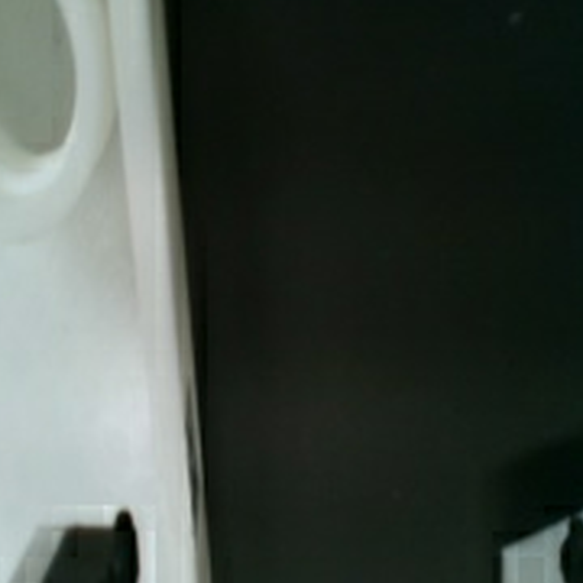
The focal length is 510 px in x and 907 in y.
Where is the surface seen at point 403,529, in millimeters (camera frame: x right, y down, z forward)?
(35, 42, 159)

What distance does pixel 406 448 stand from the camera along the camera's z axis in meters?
0.153

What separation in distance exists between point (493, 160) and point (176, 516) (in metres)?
0.097

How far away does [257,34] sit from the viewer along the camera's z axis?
0.120m

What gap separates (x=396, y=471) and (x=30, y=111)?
0.110m

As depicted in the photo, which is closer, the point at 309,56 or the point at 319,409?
the point at 309,56

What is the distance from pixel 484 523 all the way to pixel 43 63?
145mm

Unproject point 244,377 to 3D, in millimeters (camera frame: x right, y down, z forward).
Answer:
(-13, 13, 139)

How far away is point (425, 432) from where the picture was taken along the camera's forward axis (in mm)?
153

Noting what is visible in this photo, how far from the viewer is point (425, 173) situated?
135mm

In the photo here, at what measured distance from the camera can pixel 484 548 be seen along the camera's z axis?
0.167 metres

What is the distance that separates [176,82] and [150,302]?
35 mm

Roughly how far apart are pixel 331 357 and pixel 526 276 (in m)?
0.059

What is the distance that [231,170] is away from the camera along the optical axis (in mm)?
126

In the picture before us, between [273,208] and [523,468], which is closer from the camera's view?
[273,208]

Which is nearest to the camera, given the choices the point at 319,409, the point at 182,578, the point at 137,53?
the point at 137,53

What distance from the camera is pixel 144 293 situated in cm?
10.0

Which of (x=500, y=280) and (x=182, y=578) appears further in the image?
(x=500, y=280)

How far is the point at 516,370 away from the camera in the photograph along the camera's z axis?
0.154 metres

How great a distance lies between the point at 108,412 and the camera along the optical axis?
13.2 centimetres

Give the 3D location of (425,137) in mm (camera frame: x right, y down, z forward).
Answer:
(35, -23, 133)

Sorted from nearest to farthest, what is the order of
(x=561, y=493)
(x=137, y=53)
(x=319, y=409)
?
(x=137, y=53), (x=319, y=409), (x=561, y=493)
